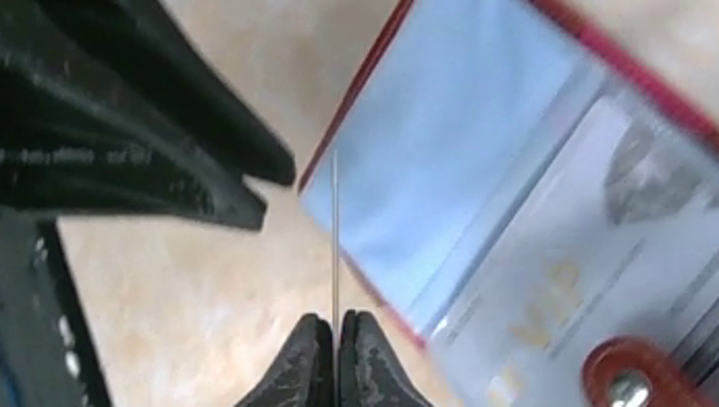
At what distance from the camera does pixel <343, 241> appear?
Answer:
28.2 cm
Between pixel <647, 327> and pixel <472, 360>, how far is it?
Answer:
5.3 cm
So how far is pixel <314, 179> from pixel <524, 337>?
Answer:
10.6 cm
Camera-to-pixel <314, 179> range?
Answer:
30.7 cm
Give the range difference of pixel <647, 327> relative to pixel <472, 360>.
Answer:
-3.6 cm
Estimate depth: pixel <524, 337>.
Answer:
22.9 cm
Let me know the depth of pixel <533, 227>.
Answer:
23.0 cm
